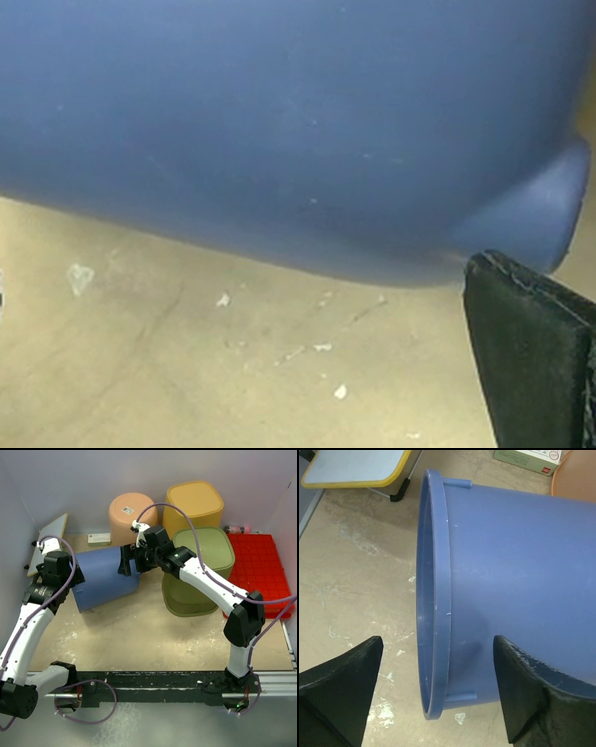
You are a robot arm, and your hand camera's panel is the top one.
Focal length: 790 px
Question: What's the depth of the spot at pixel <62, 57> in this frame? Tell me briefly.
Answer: 6.8 in, roughly.

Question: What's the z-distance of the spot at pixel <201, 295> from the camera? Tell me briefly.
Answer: 15.6 in from the camera.

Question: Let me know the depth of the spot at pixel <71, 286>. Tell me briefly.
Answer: It's about 16.6 in away.

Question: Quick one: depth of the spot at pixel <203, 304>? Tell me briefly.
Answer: About 15.6 in from the camera.

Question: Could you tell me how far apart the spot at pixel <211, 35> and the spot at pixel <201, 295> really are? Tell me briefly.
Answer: About 9.8 in.

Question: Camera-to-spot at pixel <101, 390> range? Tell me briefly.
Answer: The camera is 16.4 in from the spot at pixel <101, 390>.

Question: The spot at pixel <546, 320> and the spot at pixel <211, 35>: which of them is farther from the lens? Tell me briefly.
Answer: The spot at pixel <211, 35> is farther.

